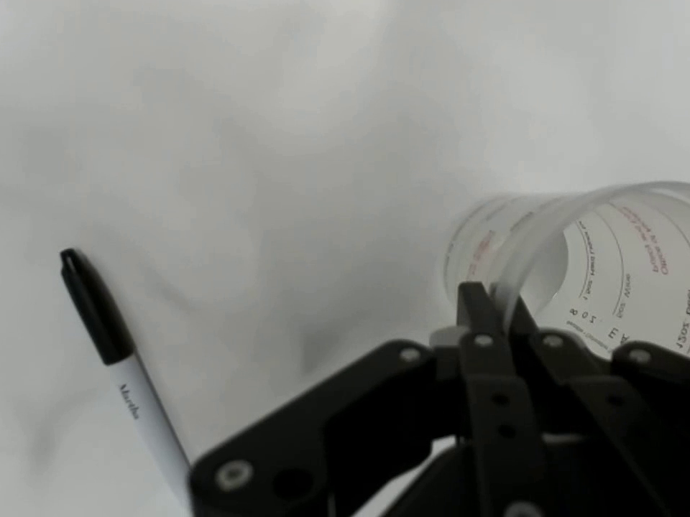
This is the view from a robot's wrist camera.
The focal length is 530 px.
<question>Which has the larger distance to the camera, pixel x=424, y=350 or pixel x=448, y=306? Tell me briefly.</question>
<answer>Pixel x=448, y=306 is further away.</answer>
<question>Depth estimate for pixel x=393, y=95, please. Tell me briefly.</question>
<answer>Pixel x=393, y=95 sits about 9.4 inches away.</answer>
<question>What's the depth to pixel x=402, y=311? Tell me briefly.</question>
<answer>Approximately 10.3 inches.</answer>
